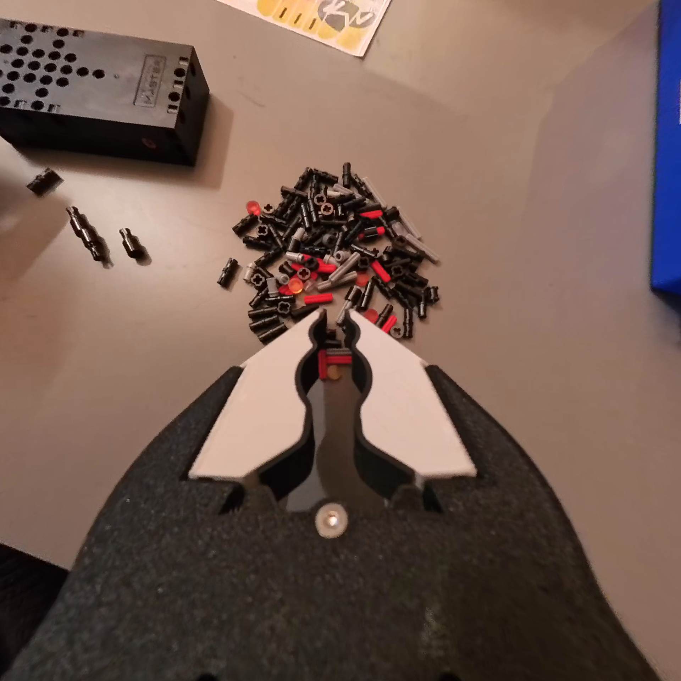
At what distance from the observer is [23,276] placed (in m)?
0.152

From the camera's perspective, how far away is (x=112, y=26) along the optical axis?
18.7 cm

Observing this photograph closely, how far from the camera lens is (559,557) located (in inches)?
2.00

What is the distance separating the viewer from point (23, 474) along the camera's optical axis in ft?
0.441

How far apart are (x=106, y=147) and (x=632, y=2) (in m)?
0.407

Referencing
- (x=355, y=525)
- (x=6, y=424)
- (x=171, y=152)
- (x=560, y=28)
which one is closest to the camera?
(x=355, y=525)

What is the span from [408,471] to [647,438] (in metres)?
0.185

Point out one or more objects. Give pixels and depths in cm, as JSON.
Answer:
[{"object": "block", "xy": [92, 92], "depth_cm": 14.9}, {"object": "grey table", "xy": [479, 331], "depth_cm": 16.6}]

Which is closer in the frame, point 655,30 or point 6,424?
point 6,424

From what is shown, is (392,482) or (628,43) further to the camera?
(628,43)

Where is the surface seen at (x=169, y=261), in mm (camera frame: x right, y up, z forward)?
(-96, 44, 160)

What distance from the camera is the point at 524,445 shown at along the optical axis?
0.508 feet

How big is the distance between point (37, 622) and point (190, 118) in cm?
27.4

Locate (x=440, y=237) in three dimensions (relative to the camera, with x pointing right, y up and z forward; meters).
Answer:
(0.062, 0.063, 0.176)

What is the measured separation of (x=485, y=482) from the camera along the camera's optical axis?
6.3cm

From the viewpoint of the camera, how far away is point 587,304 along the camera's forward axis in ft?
0.572

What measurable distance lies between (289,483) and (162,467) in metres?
0.029

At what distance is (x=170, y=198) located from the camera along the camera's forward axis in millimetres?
167
